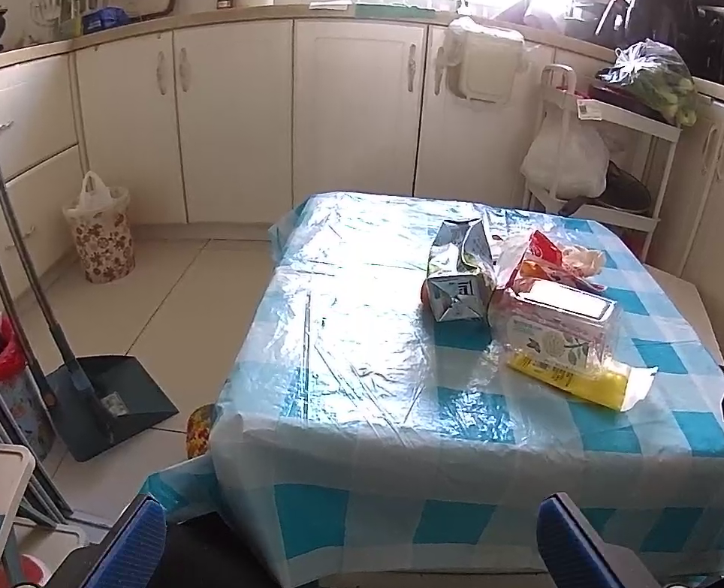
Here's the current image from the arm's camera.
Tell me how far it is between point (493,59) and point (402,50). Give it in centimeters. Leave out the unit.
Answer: 26.7
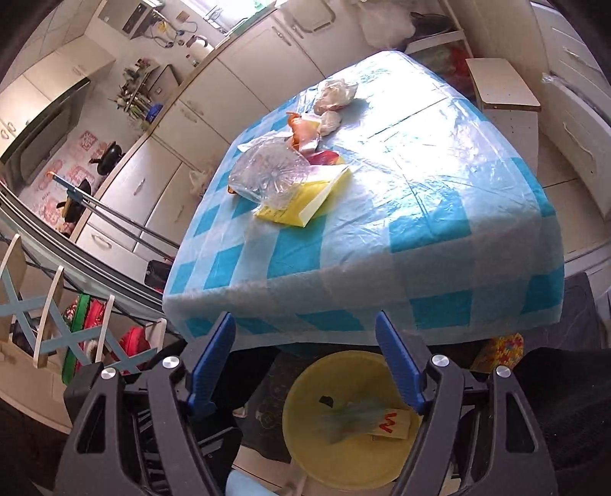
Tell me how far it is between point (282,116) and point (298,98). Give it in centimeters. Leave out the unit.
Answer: 7.7
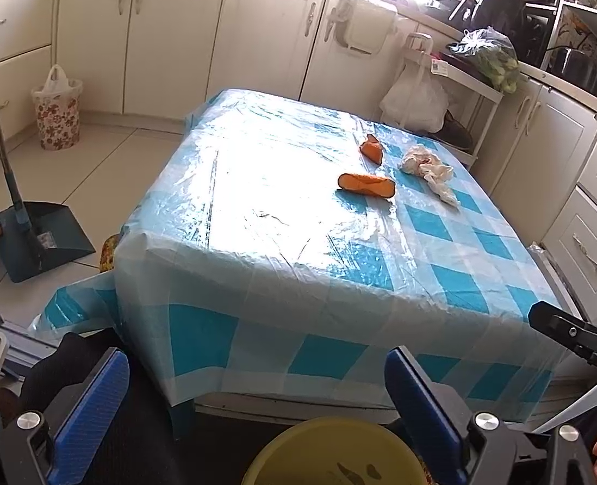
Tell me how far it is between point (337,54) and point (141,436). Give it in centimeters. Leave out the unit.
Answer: 132.6
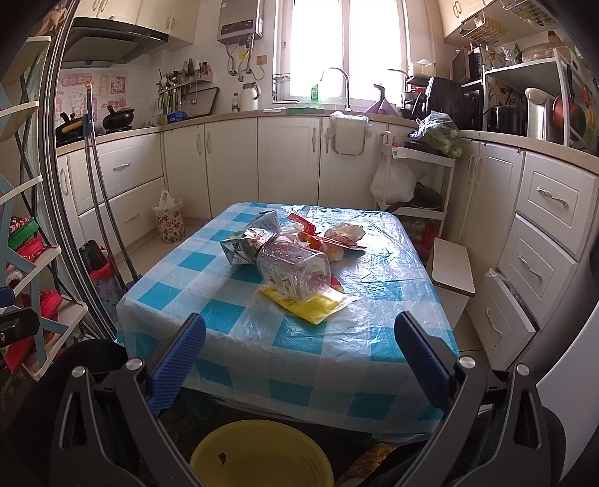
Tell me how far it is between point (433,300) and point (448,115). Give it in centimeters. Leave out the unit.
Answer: 96.4
